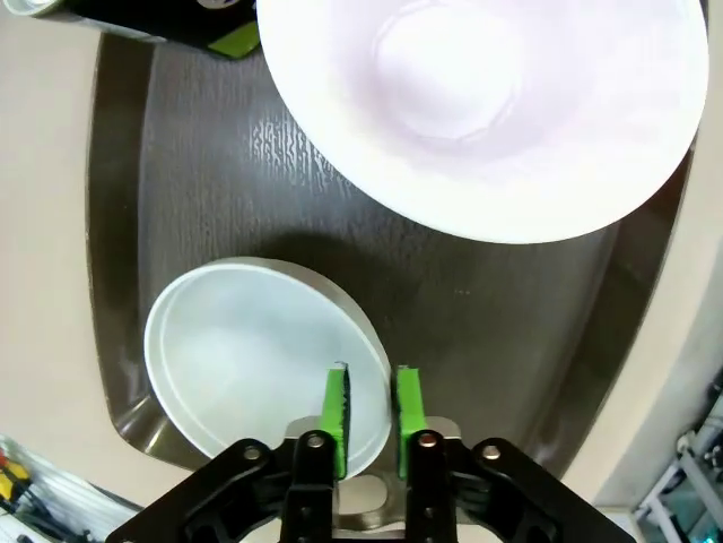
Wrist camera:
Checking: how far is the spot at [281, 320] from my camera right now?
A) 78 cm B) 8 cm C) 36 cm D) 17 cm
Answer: D
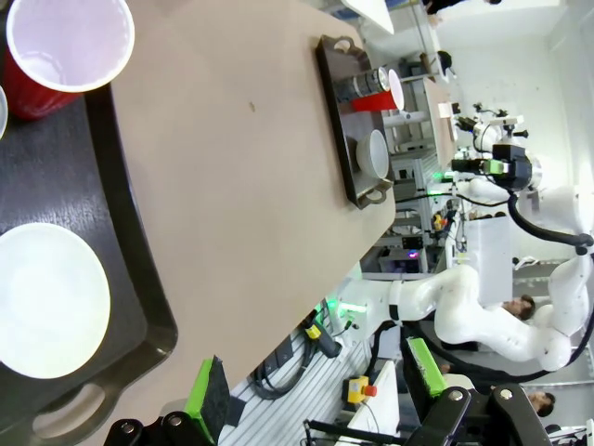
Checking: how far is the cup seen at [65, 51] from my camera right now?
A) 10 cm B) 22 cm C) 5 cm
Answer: B
